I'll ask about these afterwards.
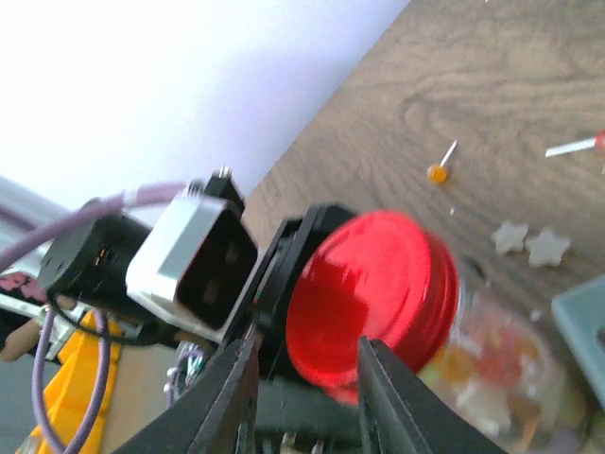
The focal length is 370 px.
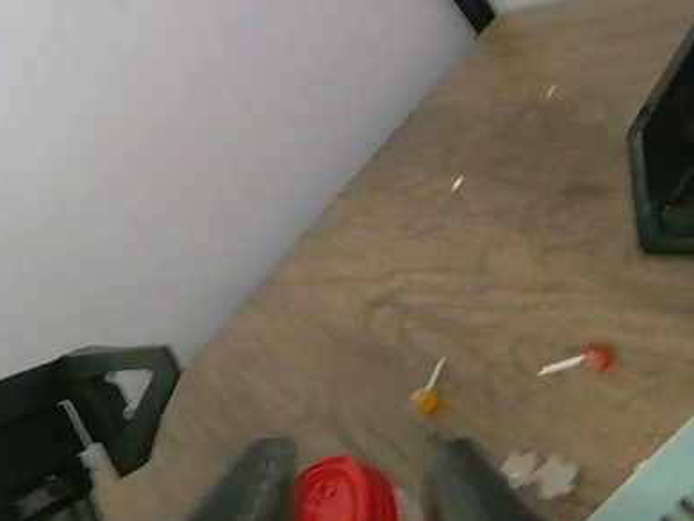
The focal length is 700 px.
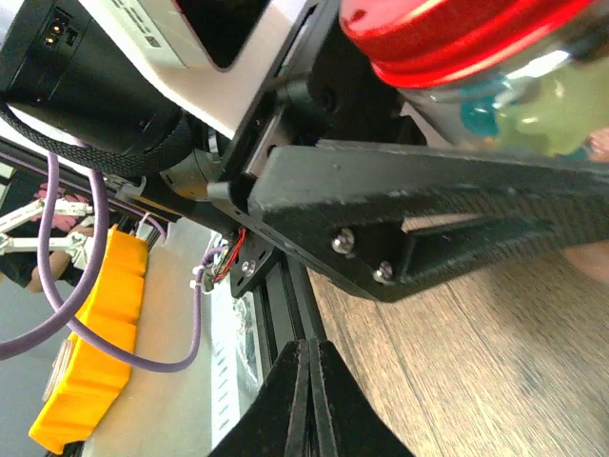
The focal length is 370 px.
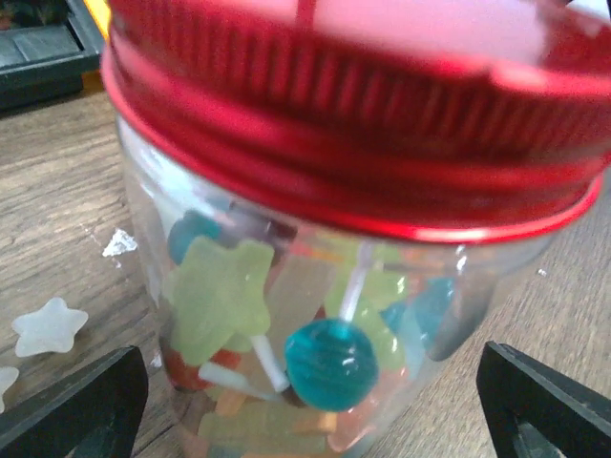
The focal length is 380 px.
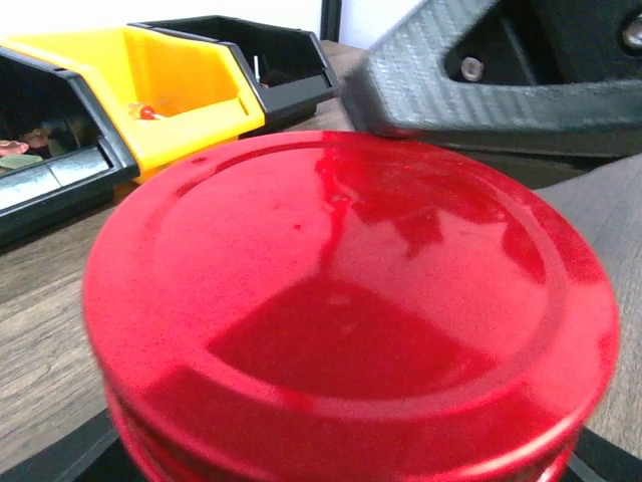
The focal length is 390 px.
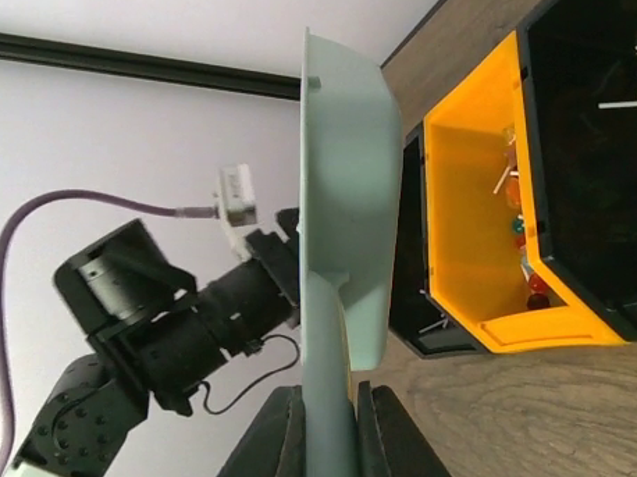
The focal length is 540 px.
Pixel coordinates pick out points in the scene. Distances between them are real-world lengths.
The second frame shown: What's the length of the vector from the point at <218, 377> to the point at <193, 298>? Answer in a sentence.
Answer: My estimate is 0.143 metres.
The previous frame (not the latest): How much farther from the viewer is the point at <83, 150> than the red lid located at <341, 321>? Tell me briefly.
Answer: 0.197 metres.
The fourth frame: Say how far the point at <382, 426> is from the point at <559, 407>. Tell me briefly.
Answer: Estimated: 0.070 metres.
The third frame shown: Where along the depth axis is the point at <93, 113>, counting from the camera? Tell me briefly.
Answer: Maybe 0.146 metres.
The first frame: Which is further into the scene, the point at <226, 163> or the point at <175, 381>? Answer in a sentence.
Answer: The point at <226, 163> is deeper.
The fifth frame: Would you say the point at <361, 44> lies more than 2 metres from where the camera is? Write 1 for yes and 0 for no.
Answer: 0
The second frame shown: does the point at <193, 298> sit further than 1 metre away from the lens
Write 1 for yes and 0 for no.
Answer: 0
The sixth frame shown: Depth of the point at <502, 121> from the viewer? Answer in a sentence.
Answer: I'd say 0.399 metres.
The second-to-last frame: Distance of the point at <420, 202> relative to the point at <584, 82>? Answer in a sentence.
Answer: I'd say 0.047 metres.
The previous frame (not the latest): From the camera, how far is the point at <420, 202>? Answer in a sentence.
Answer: I'd estimate 0.067 metres.
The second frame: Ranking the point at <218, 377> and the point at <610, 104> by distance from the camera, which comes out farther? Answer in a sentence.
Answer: The point at <218, 377> is more distant.
